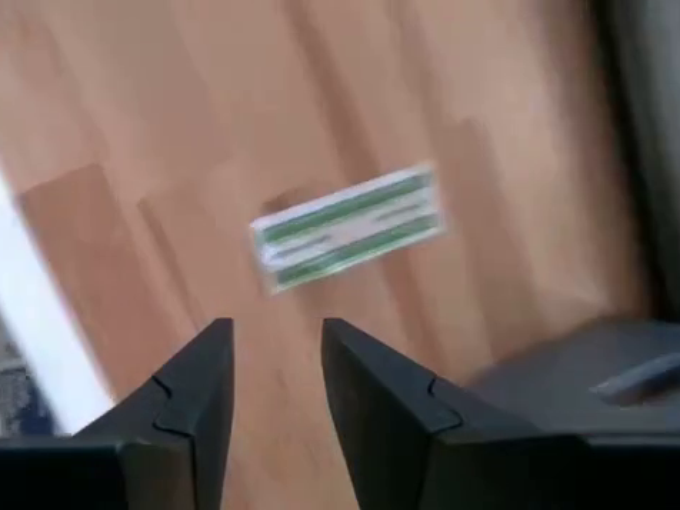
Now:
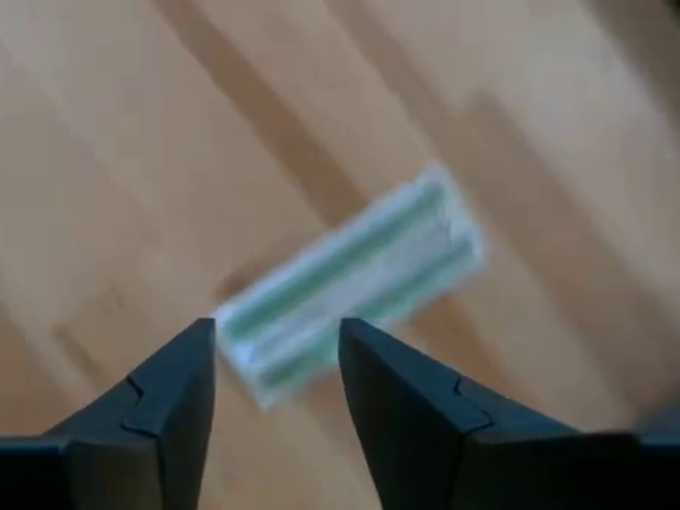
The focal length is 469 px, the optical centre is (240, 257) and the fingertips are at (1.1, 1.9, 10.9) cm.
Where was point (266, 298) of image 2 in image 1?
[293, 221]
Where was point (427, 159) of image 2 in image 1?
[426, 156]
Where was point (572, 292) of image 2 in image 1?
[485, 272]
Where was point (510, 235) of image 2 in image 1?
[460, 222]
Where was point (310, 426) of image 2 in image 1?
[299, 315]
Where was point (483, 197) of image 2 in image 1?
[452, 194]
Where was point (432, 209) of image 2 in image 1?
[418, 189]
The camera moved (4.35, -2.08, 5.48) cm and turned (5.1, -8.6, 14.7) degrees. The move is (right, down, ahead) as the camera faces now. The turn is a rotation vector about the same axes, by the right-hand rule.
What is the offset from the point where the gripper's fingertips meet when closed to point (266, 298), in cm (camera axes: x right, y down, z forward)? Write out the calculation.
Match in image 1: (293, 221)
Lens distortion: small
Corrected for the turn = (293, 221) rotated by (-5.1, 8.6, -14.7) degrees = (359, 240)
Disparity in x = 359 - 266 = 93 px
Pixels from centre = 359 - 240 = 119 px
Depth = (focal length * move right - pixels from centre * move ahead) / disparity = (469 * 4.35 - 119 * 5.48) / 93 = (2040.15 - 652.12) / 93 = 1388.03 / 93 = 14.9 cm
Right of the camera = (x - centre x) * depth / focal length = (266 - 240) * 14.9 / 469 = 0.8 cm
Down from the camera = (y - centre y) * depth / focal length = (298 - 257) * 14.9 / 469 = 1.3 cm
Offset = (right, down, depth) - fingertips = (0.8, 1.3, 14.9) - (1.1, 1.9, 10.9) = (-0.3, -0.6, 4.0) cm
Between the fingers? no
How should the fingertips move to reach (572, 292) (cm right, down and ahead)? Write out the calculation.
Match in image 1: (485, 272)
Lens distortion: small
Corrected for the turn = (485, 272) rotated by (-5.1, 8.6, -14.7) degrees = (583, 238)
Disparity in y = 238 - 292 = -54 px
Pixels from centre = 238 - 257 = -19 px
Depth = (focal length * move down - pixels from centre * move ahead) / disparity = (469 * (-2.08) - (-19) * 5.48) / (-54) = (-975.52 - (-104.12)) / (-54) = -871.4 / (-54) = 16.1 cm
Right of the camera = (x - centre x) * depth / focal length = (572 - 240) * 16.1 / 469 = 11.4 cm
Down from the camera = (y - centre y) * depth / focal length = (292 - 257) * 16.1 / 469 = 1.2 cm
Offset = (right, down, depth) - fingertips = (11.4, 1.2, 16.1) - (1.1, 1.9, 10.9) = (10.3, -0.7, 5.2) cm
Between the fingers? no
